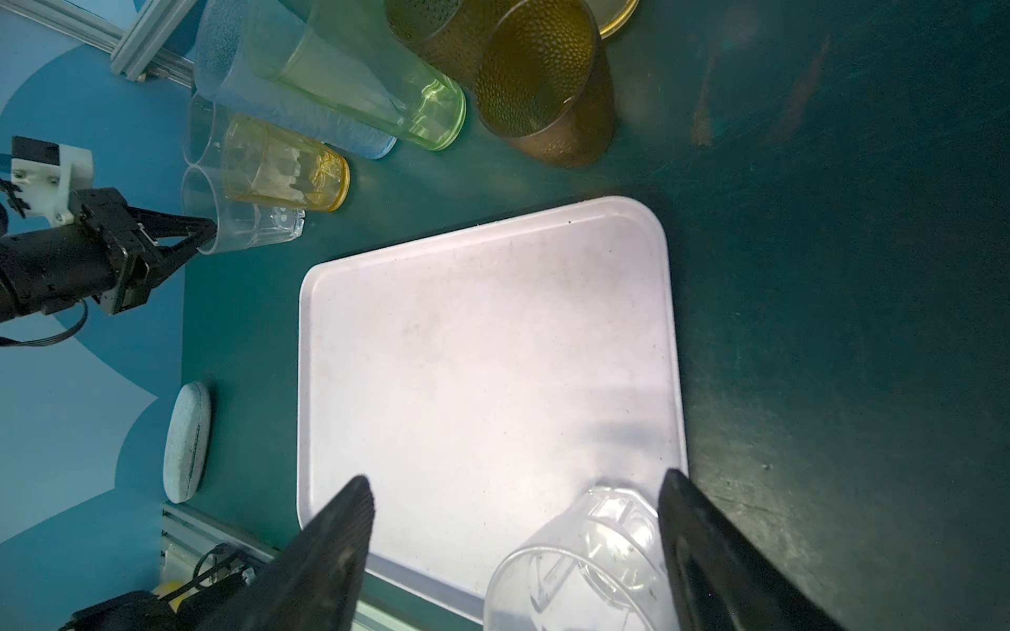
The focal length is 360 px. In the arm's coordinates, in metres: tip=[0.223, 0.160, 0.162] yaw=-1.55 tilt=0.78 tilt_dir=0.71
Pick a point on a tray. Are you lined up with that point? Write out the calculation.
Tray: at (489, 382)
Going straight down, the gripper lands at: (631, 399)
Error right in the picture: about -0.106 m
Error up in the picture: about 0.003 m
Picture right, in the arm's axes = (cos(yaw), sin(yaw)) = (cos(-1.55), sin(-1.55)) = (0.021, -1.000)
Picture up, in the arm's axes = (-sin(yaw), cos(yaw)) = (1.000, 0.021)
Move = error right * picture right + error up * picture up = -0.106 * (0.021, -1.000) + 0.003 * (1.000, 0.021) = (0.001, 0.106) m
New position = tip + move = (0.223, 0.160) + (0.001, 0.106) = (0.224, 0.266) m
Distance to move = sqrt(0.001^2 + 0.106^2) = 0.106 m
Lined up (within 0.02 m)? 0.106 >= 0.02, so no
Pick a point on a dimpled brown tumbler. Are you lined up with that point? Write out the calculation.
Dimpled brown tumbler: at (545, 88)
Going straight down, the gripper lands at: (631, 399)
Error right in the picture: about -0.042 m
Error up in the picture: about 0.192 m
Picture right, in the arm's axes = (cos(yaw), sin(yaw)) = (cos(-1.55), sin(-1.55)) = (0.021, -1.000)
Picture up, in the arm's axes = (-sin(yaw), cos(yaw)) = (1.000, 0.021)
Move = error right * picture right + error up * picture up = -0.042 * (0.021, -1.000) + 0.192 * (1.000, 0.021) = (0.191, 0.046) m
New position = tip + move = (0.223, 0.160) + (0.191, 0.046) = (0.414, 0.206) m
Distance to move = sqrt(0.191^2 + 0.046^2) = 0.196 m
Lined up (within 0.02 m)? 0.196 >= 0.02, so no
